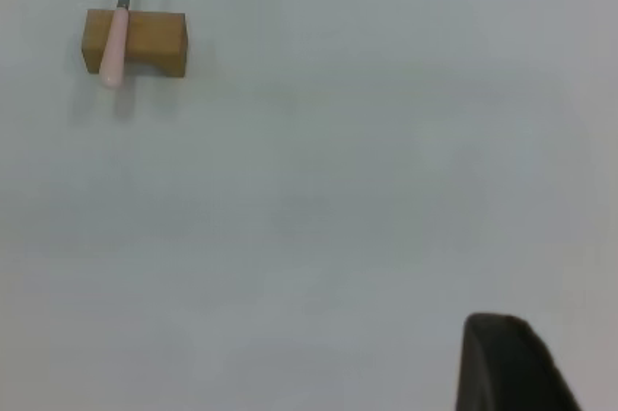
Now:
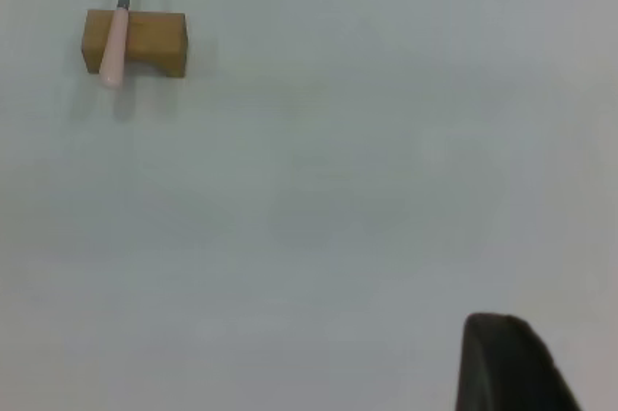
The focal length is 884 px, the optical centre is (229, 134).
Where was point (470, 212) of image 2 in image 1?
[469, 211]
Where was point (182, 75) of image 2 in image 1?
[182, 74]
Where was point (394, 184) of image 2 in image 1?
[393, 184]
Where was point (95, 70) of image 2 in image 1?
[95, 70]
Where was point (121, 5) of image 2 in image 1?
[121, 4]
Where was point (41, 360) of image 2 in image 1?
[40, 360]
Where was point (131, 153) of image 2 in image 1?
[131, 153]
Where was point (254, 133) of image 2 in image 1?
[253, 132]
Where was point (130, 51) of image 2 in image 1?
[130, 51]
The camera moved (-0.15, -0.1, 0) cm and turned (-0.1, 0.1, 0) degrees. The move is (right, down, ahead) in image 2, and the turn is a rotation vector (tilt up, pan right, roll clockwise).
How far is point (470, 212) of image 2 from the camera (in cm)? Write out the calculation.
Same point in image 1: (469, 211)
Lens distortion: small
Without the rotation = (469, 211) rotated by (0.1, -0.1, 0) degrees = (467, 209)
Disparity in x = 467 − 470 = -3 px, too small to triangulate
Estimated depth ≈ 51.6 cm
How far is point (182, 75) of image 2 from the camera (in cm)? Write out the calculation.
Same point in image 1: (182, 74)
Lens distortion: small
Without the rotation = (182, 74) rotated by (0.1, -0.1, 0) degrees = (180, 72)
Disparity in y = 72 − 75 = -3 px, too small to triangulate
Estimated depth ≈ 56.2 cm
